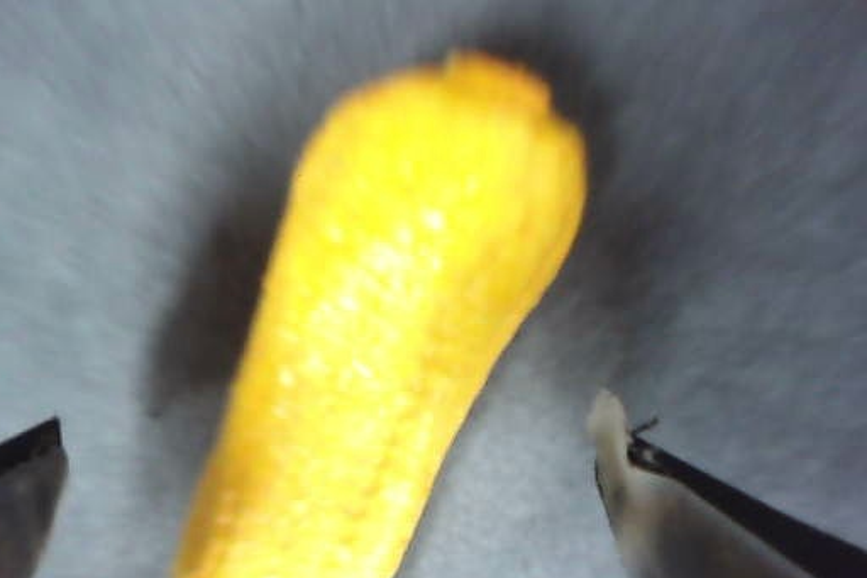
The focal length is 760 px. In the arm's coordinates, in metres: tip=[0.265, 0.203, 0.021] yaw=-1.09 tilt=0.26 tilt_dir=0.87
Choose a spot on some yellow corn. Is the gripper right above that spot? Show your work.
Yellow corn: at (376, 400)
Going straight down, the gripper lands at: (337, 441)
Gap right in the picture ≈ 0.008 m
Gap up in the picture ≈ 0.011 m
Picture right, in the arm's axes = (cos(yaw), sin(yaw)) = (cos(-1.09), sin(-1.09)) = (0.462, -0.887)
Picture up, in the arm's axes = (-sin(yaw), cos(yaw)) = (0.887, 0.462)
Move = gap right * picture right + gap up * picture up = 0.008 * (0.462, -0.887) + 0.011 * (0.887, 0.462) = (0.013, -0.002) m
Goal = tip + move = (0.265, 0.203) + (0.013, -0.002) = (0.278, 0.201) m
Length of the move = sqrt(0.013^2 + (-0.002)^2) = 0.013 m
Lined up (within 0.02 m)? 0.013 < 0.02, so yes
